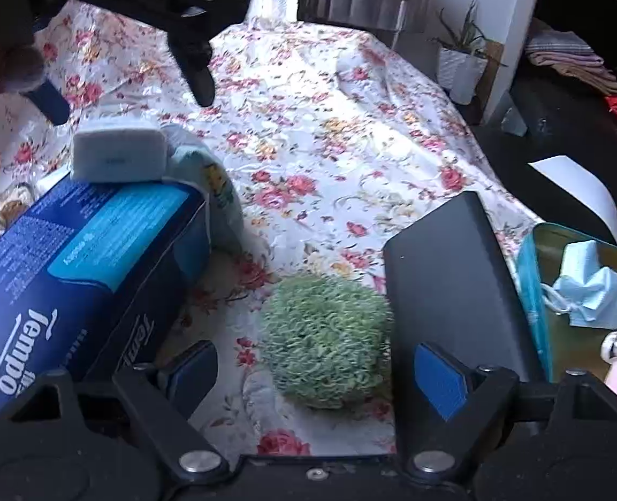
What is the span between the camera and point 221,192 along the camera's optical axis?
0.212m

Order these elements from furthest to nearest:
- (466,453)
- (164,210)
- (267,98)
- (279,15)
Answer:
(279,15)
(267,98)
(164,210)
(466,453)

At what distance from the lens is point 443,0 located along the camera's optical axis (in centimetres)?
87.0

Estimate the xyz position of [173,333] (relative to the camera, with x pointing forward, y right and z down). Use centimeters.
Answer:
(19.4, -7.0, 4.2)

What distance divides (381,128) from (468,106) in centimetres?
70.8

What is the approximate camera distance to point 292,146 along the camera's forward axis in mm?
349

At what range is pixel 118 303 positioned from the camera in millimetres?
142

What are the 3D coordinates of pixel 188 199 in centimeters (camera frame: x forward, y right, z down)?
(19.1, -6.0, -2.5)

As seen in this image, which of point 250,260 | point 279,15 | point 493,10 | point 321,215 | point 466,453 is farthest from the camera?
point 493,10

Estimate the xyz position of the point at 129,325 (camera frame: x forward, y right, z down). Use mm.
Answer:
(150, -73, 30)

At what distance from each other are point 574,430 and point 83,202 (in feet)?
0.688

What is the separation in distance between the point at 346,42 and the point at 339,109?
19.7cm

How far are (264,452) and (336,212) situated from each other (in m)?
0.176

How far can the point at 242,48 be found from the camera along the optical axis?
49.9 centimetres

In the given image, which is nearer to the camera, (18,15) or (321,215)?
(18,15)

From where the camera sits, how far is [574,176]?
62.4 centimetres

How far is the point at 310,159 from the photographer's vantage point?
336mm

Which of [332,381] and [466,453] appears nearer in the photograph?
[466,453]

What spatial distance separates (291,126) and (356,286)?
0.251m

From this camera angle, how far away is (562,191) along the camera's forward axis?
560 millimetres

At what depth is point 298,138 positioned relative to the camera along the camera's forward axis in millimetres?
359

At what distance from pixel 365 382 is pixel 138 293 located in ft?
0.320

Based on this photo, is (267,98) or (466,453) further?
(267,98)
